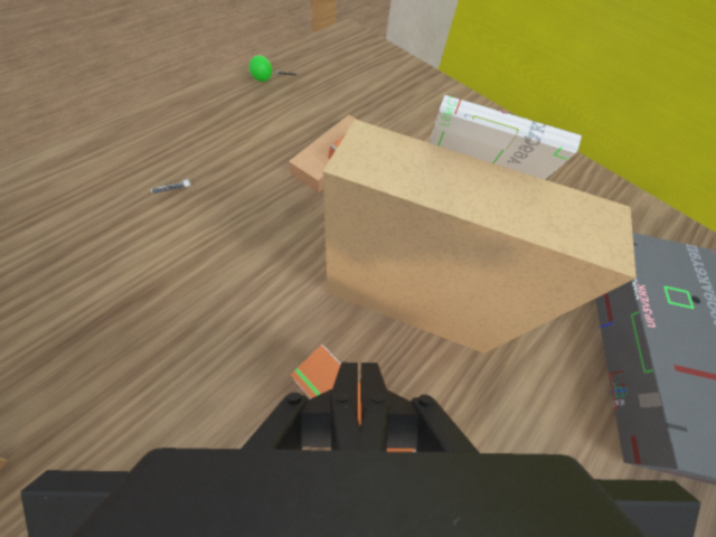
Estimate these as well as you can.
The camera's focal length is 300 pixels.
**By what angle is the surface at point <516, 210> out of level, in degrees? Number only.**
0

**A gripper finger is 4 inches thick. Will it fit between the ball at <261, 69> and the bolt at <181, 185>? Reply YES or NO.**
YES

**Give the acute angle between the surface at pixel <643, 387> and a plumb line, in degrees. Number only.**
0

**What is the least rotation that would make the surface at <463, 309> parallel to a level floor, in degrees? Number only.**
90

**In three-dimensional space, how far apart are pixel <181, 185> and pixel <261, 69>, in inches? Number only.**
7

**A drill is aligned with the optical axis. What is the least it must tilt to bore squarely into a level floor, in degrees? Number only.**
28

